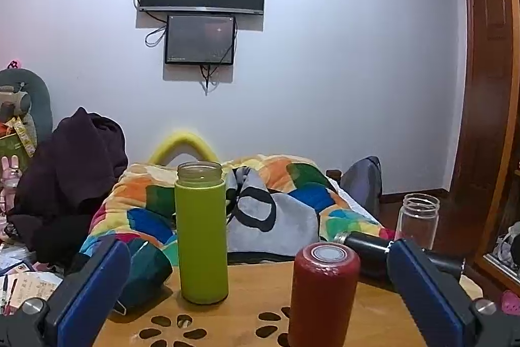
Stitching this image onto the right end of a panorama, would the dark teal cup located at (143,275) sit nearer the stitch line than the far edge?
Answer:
yes
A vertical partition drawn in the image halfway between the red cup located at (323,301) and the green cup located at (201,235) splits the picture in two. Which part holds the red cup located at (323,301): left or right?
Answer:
right
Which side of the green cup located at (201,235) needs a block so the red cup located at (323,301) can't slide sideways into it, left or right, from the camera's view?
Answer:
right
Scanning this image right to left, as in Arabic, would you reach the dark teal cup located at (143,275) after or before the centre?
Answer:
after
